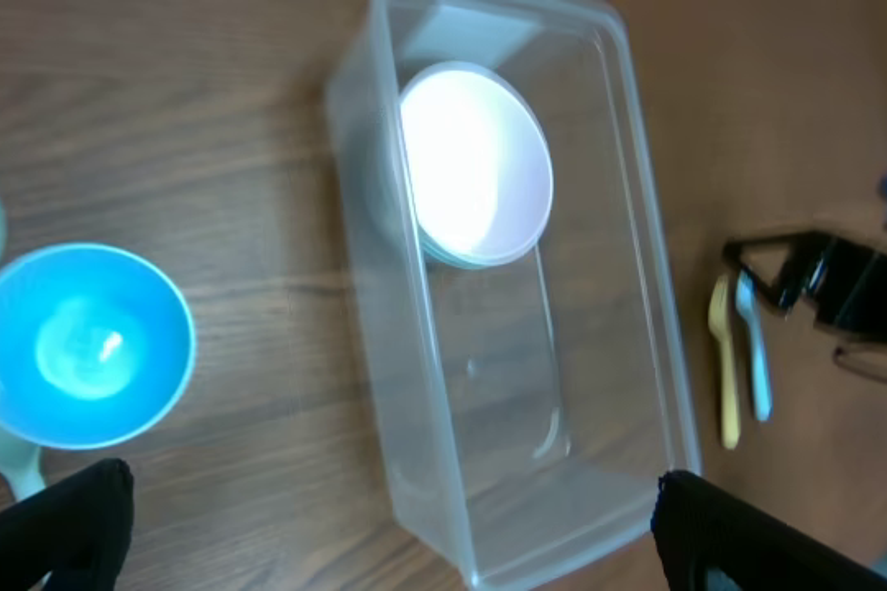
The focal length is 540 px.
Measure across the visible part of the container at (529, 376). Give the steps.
Real size ≈ 20.1 cm
Edge pixels: (356, 309), (666, 258)
Size in the image = √((666 − 356)² + (309 − 258)²) = 314 px
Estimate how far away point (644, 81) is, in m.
0.509
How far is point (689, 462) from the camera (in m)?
0.339
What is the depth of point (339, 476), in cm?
32.7
